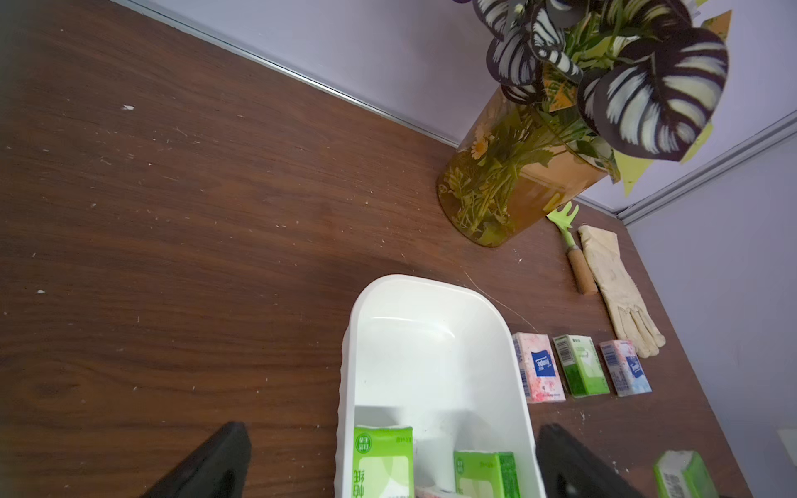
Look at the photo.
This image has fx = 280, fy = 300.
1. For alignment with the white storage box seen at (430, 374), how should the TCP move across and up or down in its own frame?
32 mm to the right; 133 mm down.
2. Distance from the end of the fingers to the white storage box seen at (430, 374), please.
Roughly 203 mm.
